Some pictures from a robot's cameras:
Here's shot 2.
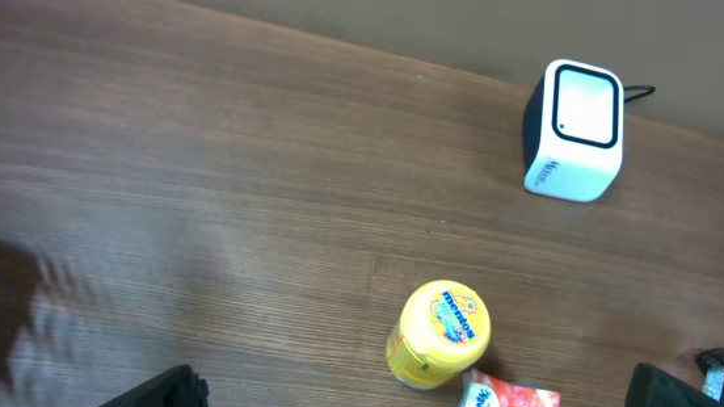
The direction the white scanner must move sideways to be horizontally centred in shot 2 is left.
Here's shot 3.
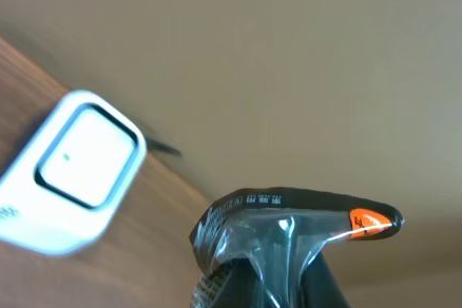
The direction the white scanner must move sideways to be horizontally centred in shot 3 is right.
